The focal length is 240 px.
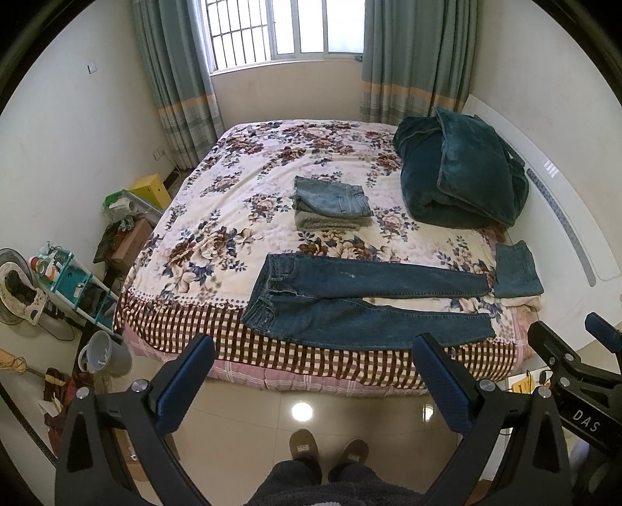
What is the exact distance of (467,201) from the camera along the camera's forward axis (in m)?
0.786

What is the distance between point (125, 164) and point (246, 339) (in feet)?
6.539

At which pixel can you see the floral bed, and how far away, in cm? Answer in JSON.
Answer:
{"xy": [233, 218], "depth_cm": 100.2}

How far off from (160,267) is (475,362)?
4.291ft

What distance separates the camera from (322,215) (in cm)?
88.4

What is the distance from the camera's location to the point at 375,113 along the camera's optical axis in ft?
5.252

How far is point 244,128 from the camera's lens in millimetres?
1600

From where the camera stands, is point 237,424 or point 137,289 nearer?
point 137,289

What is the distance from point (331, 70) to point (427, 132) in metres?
1.096

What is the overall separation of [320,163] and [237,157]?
1.756 feet

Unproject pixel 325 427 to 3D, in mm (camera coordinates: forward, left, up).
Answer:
(918, -58, -773)

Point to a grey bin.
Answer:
(105, 354)

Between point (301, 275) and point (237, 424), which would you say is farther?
point (237, 424)

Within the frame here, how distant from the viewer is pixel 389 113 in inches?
62.60

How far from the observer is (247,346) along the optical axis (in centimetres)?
67.5

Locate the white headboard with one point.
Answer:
[563, 203]

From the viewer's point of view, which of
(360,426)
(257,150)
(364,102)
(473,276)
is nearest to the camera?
(473,276)

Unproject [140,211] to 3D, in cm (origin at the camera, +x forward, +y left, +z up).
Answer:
(141.7, 132.0, 39.0)

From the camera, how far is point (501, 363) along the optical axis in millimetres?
621

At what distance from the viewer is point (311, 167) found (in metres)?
1.207
